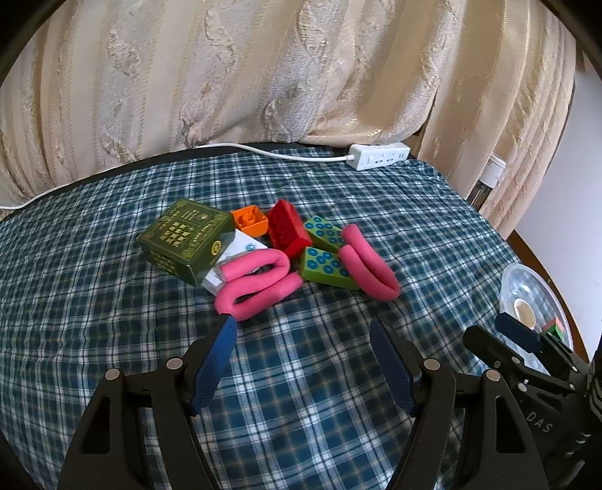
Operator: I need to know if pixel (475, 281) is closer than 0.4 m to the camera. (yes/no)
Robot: Yes.
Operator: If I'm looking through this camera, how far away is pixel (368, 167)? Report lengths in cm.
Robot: 41.7 cm.
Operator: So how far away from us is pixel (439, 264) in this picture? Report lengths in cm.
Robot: 26.5 cm.
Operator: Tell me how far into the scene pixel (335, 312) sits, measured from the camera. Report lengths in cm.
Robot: 20.2 cm.
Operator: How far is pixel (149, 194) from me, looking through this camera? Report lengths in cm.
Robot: 28.0 cm.
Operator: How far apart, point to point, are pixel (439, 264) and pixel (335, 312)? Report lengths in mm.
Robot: 167 mm.
